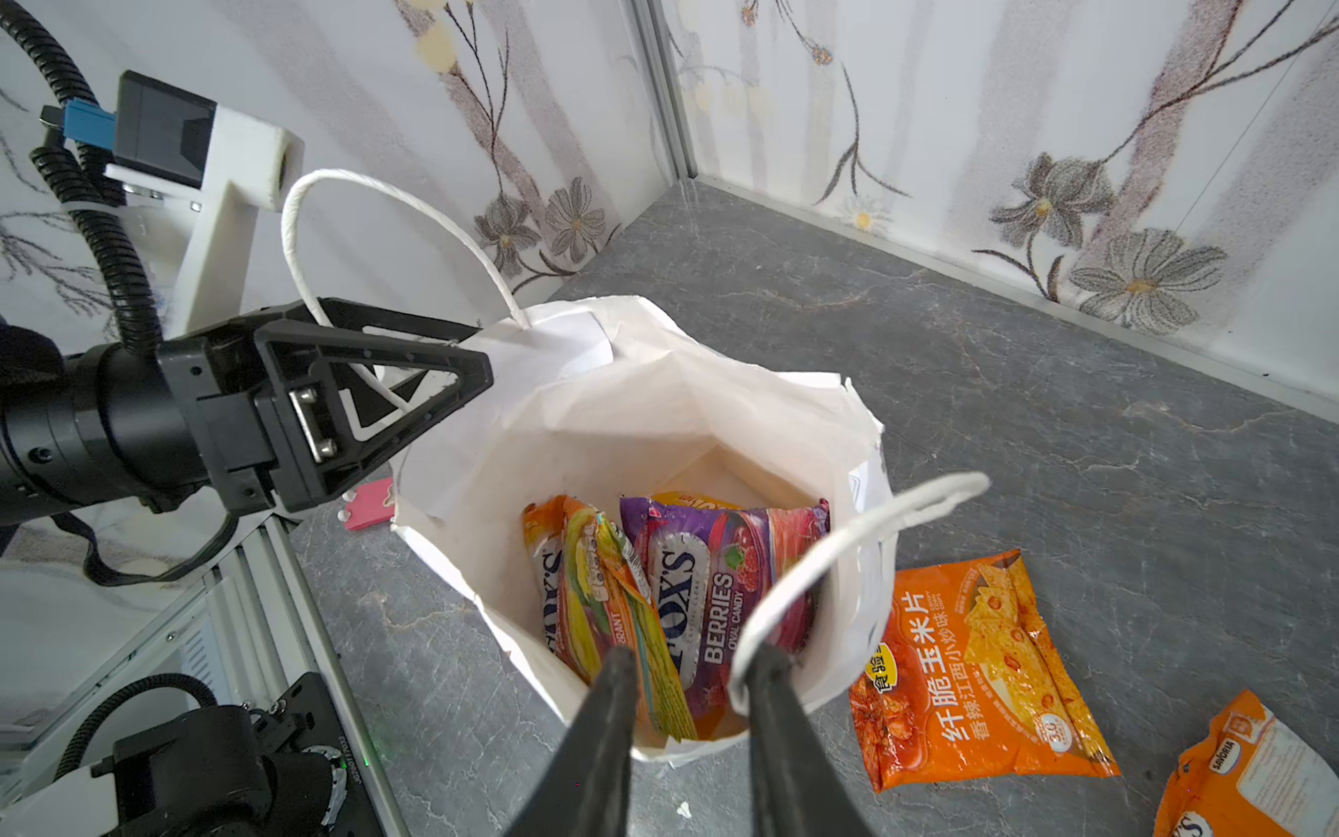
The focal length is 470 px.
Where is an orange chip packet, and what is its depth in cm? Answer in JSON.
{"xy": [969, 704], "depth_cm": 31.8}
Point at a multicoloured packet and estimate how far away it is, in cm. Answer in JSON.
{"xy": [593, 582], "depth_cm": 25.1}
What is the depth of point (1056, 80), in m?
0.396
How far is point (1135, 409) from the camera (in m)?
0.413
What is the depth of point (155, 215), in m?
0.175
